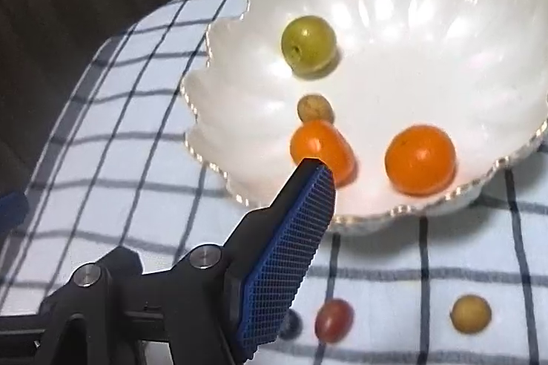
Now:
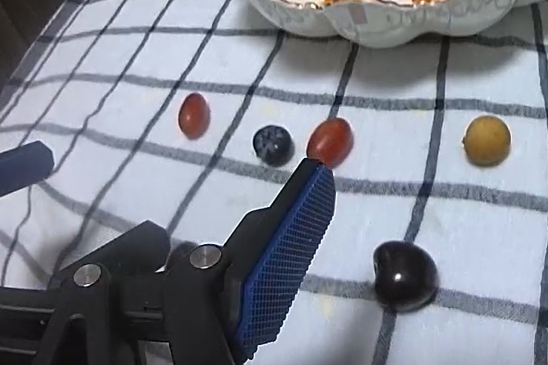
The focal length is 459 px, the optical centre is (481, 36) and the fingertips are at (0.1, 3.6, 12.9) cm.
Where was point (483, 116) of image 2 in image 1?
[465, 295]
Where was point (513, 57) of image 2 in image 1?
[488, 218]
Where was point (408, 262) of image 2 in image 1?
out of view
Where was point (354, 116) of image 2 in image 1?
[351, 290]
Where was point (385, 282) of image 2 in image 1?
out of view
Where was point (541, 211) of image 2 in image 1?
out of view
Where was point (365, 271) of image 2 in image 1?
out of view
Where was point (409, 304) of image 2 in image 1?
out of view
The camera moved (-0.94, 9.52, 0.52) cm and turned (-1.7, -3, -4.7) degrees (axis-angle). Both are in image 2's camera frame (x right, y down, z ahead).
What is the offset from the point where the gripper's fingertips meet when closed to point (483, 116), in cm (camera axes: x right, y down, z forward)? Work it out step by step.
Same point in image 1: (465, 295)
Lens distortion: too large to triangulate
Estimated depth ~ 21.8 cm
Right of the camera = (x - centre x) * depth / focal length = (483 - 481) * 21.8 / 459 = 0.1 cm
Down from the camera = (y - centre y) * depth / focal length = (116 - 36) * 21.8 / 459 = 3.8 cm
Offset = (right, down, depth) - fingertips = (0.1, 3.8, 21.8) - (0.1, 3.6, 12.9) = (0.0, 0.2, 8.9) cm
Would the fingertips close on that exact spot? no
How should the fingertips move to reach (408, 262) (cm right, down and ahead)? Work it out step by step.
Same point in image 1: out of view, so can't triangulate
Estimated depth ~ 15.8 cm
Right of the camera ~ -2.8 cm
Down from the camera ~ 8.6 cm
Offset = (right, down, depth) - fingertips = (-2.8, 8.6, 15.8) - (0.1, 3.6, 12.9) = (-2.9, 5.0, 2.9) cm
Would the fingertips close on that exact spot? no
